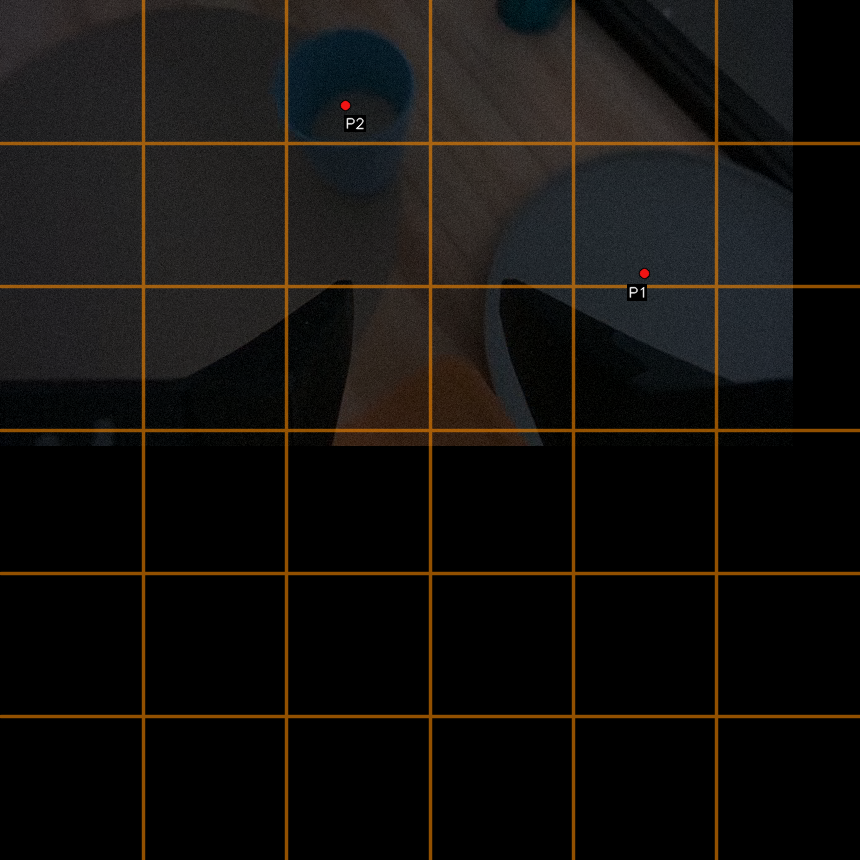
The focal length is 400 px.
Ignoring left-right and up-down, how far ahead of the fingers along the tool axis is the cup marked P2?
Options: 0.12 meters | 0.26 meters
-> 0.26 meters
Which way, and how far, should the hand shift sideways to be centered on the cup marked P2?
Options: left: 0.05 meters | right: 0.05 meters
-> left: 0.05 meters
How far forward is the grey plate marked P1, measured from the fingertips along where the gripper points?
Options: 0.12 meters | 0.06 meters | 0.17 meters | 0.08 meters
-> 0.17 meters
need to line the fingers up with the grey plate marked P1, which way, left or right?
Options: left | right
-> right
